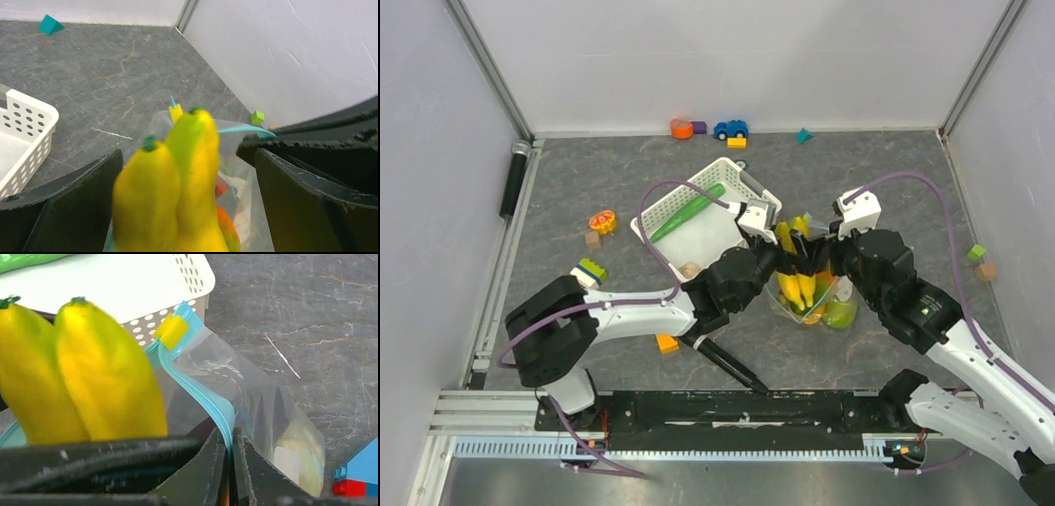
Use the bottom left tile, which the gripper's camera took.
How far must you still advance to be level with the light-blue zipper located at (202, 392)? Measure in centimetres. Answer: 0.7 centimeters
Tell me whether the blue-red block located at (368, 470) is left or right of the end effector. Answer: right
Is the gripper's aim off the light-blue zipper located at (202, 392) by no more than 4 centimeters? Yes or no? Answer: yes
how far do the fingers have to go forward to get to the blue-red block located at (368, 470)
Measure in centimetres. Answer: 8.0 centimeters
